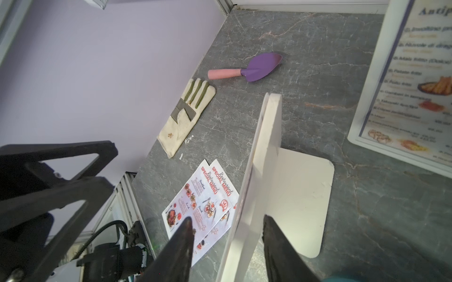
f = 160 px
Question: Suppose the picture is rotated 270 degrees clockwise. Is the Dim Sum menu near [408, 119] then in the bottom or top half?
Answer: Top

Question: Cropping in from just one edge, from which edge, top or bottom, would the purple trowel survive longer than the Dim Sum menu?
Answer: Bottom

Question: Sweeping the Dim Sum menu away from the purple trowel means moving it which way in the image, left or right?
Answer: Right

Question: Counting everything to the gripper's left as seen by the camera, is the purple trowel one of the things counted?
Answer: No

